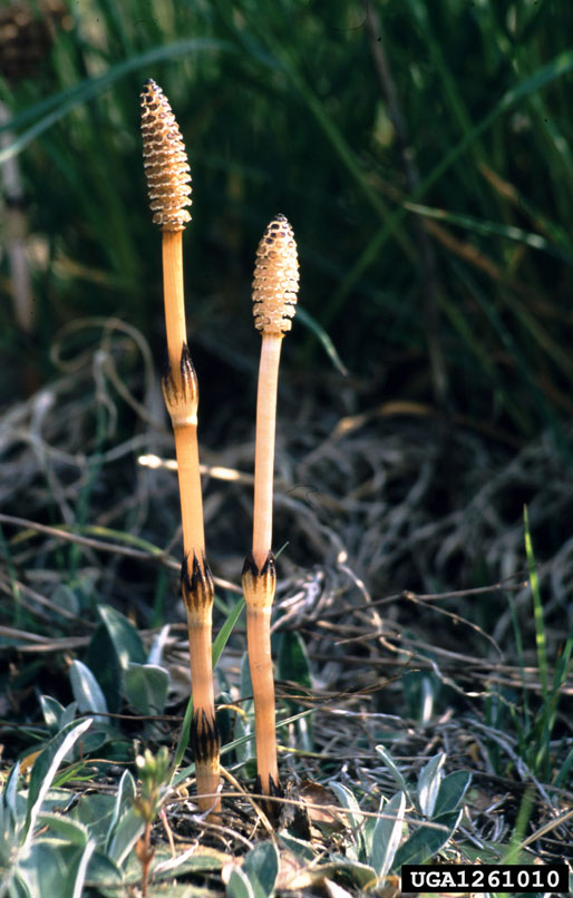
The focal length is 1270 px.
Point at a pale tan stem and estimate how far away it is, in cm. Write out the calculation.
Location: (264, 447)
Edge pixels: (260, 567), (271, 333)
Apparent size = √((271 - 260)² + (567 - 333)²) = 234 px
Physical size ≈ 5.2 cm
Distance = focal length × physical size / apparent size = 1270 × 5.2 / 234 = 28.2 cm
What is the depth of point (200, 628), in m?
0.287
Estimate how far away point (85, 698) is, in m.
0.345
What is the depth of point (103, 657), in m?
0.359
